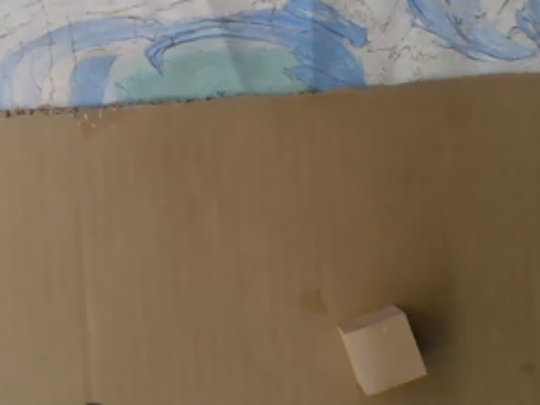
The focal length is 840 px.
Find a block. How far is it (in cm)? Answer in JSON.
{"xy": [375, 334], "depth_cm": 39.1}
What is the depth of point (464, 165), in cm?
42.1
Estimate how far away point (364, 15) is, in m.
0.43
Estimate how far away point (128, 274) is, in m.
0.42
